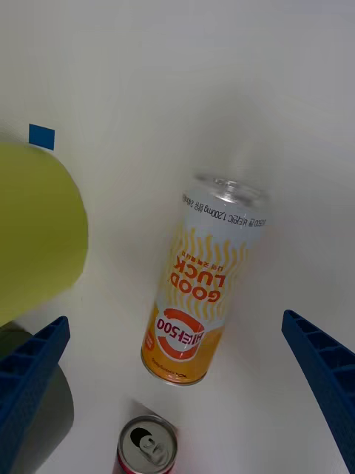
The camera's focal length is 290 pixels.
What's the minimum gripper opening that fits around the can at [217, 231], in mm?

45 millimeters.

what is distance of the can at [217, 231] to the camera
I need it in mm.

151 millimeters.

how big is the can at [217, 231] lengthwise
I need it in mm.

139 millimeters.

